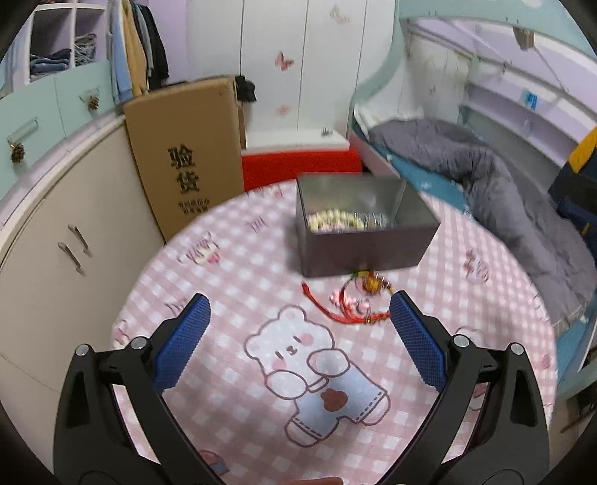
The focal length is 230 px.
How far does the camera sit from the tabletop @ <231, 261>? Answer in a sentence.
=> The range from the camera to the tabletop @ <231, 261> is 9.7 in.
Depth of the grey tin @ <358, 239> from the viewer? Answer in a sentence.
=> The grey tin @ <358, 239> sits 8.0 in from the camera.
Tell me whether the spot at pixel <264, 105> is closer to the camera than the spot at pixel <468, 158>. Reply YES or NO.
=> NO.
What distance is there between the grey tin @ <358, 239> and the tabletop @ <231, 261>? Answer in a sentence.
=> The grey tin @ <358, 239> and the tabletop @ <231, 261> are 5.4 in apart.
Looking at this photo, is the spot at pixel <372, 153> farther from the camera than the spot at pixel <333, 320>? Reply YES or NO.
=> YES.
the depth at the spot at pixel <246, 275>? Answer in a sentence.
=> The distance between the lens and the spot at pixel <246, 275> is 9.2 in.
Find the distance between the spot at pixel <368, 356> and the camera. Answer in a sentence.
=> The spot at pixel <368, 356> is at a depth of 6.9 in.
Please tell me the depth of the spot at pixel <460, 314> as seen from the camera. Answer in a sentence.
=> The distance between the lens and the spot at pixel <460, 314> is 7.8 in.
